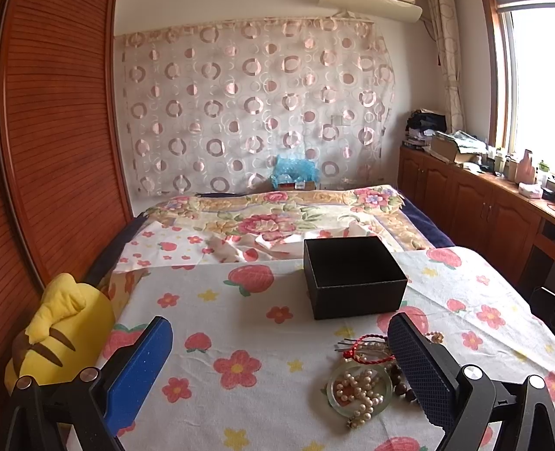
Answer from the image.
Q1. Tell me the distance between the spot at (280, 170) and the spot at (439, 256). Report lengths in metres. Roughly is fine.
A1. I get 1.83 metres.

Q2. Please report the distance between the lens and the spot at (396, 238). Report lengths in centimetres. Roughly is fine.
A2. The spot at (396, 238) sits about 110 centimetres away.

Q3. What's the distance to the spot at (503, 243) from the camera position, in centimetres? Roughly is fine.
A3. Somewhere near 111 centimetres.

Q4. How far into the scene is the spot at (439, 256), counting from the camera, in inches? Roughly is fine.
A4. 18 inches.

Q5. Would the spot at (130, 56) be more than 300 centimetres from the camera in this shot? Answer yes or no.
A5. no

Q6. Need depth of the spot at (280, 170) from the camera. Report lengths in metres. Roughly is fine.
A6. 2.19 metres, roughly.

